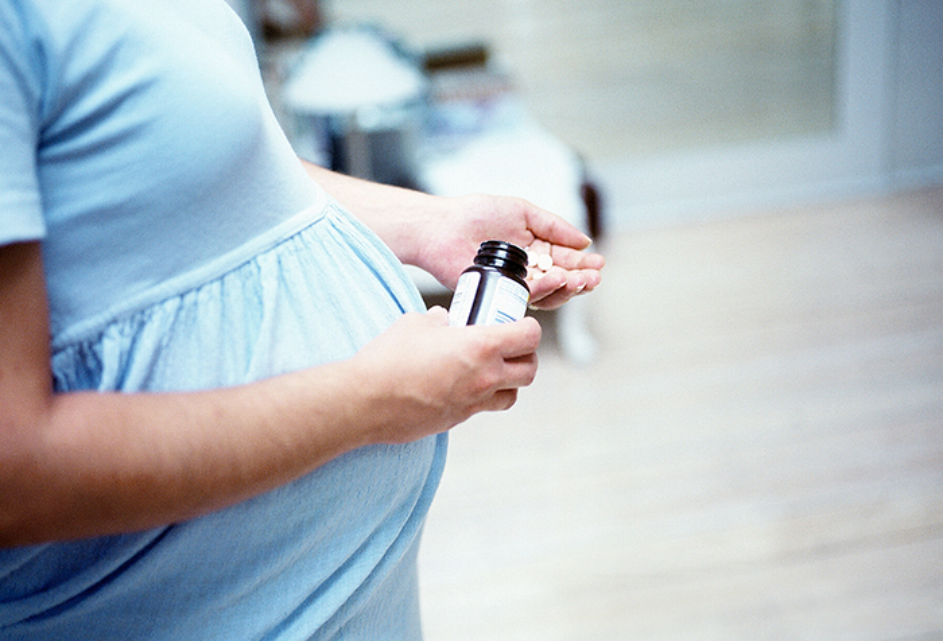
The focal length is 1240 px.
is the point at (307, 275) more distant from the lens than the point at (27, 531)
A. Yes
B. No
A
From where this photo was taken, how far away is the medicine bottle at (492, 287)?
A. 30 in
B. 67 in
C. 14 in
A
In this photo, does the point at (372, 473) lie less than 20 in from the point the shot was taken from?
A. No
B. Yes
A
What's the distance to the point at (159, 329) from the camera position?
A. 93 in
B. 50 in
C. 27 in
C
